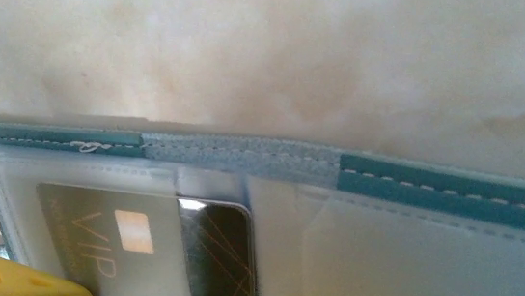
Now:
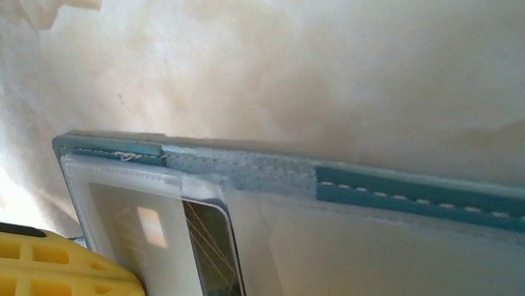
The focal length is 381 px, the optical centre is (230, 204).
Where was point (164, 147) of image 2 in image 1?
[145, 135]
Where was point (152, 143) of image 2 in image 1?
[128, 131]
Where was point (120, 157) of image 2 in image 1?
[78, 148]
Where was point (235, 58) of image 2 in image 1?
[255, 40]
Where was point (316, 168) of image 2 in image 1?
[340, 156]
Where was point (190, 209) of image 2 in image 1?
moved
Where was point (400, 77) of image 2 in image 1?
[435, 69]
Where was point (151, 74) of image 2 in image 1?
[137, 52]
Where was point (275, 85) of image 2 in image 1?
[300, 71]
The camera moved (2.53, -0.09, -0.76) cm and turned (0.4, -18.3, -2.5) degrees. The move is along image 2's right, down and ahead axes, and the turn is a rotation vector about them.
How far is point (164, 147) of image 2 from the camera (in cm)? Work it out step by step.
In image 1: (145, 135)
Lens distortion: small
With the camera's turn undone = (145, 135) rotated by (-0.4, 18.3, 2.5) degrees = (271, 138)
Shift in x = 271 - 164 = 107 px
Pixels from centre = 271 - 230 = 41 px
Depth = (focal length · move right - pixels from centre · move ahead) / shift = (381 · 2.53 - 41 · (-0.76)) / 107 = (963.93 - (-31.16)) / 107 = 995.09 / 107 = 9.3 cm
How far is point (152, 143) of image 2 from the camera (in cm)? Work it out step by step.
In image 1: (128, 131)
Lens distortion: small
With the camera's turn undone = (128, 131) rotated by (-0.4, 18.3, 2.5) degrees = (255, 134)
Shift in x = 255 - 152 = 103 px
Pixels from centre = 255 - 230 = 25 px
Depth = (focal length · move right - pixels from centre · move ahead) / shift = (381 · 2.53 - 25 · (-0.76)) / 103 = (963.93 - (-19)) / 103 = 982.93 / 103 = 9.5 cm
